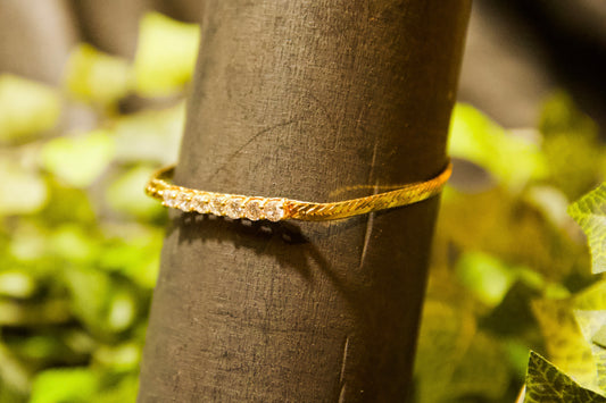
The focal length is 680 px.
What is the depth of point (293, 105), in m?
0.136
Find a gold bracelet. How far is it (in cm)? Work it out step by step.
Location: (282, 203)
Opposite edges: (148, 194), (439, 192)
Span in the image = sqrt((439 - 148)**2 + (194 - 192)**2) = 291 px
Physical span ~ 5.8 cm
Distance from the camera = focal length * physical span / span in the image = 680 * 5.8 / 291 = 13.6 cm
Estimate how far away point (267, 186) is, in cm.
13.7
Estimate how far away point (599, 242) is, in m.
0.134
